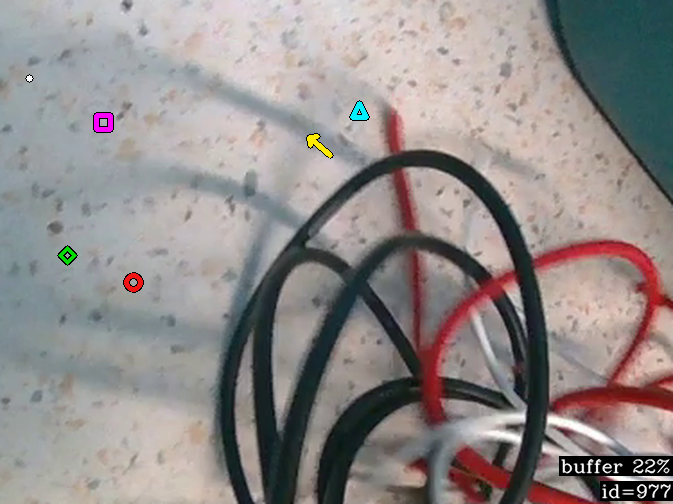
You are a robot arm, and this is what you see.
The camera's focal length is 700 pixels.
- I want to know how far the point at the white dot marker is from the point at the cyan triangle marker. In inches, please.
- The estimated distance from the point at the cyan triangle marker to the point at the white dot marker is 3 in.
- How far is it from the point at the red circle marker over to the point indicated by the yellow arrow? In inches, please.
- Measured in 3D, the distance from the point at the red circle marker to the point indicated by the yellow arrow is 2 in.
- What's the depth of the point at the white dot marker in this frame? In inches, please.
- The range from the camera to the point at the white dot marker is 5 in.
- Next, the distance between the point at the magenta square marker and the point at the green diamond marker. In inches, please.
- The actual distance between the point at the magenta square marker and the point at the green diamond marker is close to 1 in.
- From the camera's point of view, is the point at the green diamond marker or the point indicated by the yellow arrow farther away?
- From the camera's viewpoint, the farther of the point indicated by the yellow arrow and the point at the green diamond marker is the point indicated by the yellow arrow.
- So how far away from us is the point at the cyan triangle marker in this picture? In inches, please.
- The distance between the camera and the point at the cyan triangle marker comes out to 6 in.
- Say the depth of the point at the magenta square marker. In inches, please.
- The distance between the lens and the point at the magenta square marker is 5 in.
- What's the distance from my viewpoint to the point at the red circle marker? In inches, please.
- The point at the red circle marker lies at roughly 5 in from the camera.
